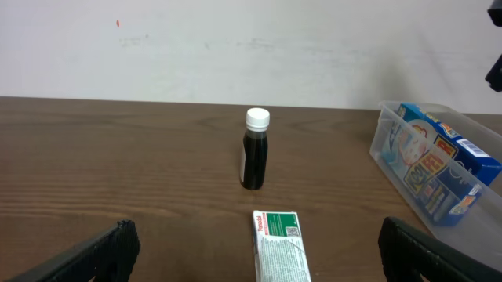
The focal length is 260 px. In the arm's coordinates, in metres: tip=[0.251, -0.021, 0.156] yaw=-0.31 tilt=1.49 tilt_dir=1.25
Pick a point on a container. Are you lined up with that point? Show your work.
Container: at (473, 236)
Spot straight below the gripper: below the image
Offset right in the image ~ 0.250 m
Offset up in the image ~ 0.116 m
Image right, in the arm's axes = (cos(yaw), sin(yaw)) = (cos(-0.31), sin(-0.31)) = (0.952, -0.305)
Image up, in the arm's axes = (-sin(yaw), cos(yaw)) = (0.305, 0.952)
Move = offset right * image right + offset up * image up = 0.250 * (0.952, -0.305) + 0.116 * (0.305, 0.952) = (0.273, 0.034) m
Goal = tip + move = (0.251, -0.021) + (0.273, 0.034) = (0.524, 0.013) m
Length of the move = sqrt(0.273**2 + 0.034**2) = 0.275 m
Lined up (within 0.02 m)? 0.275 >= 0.02, so no
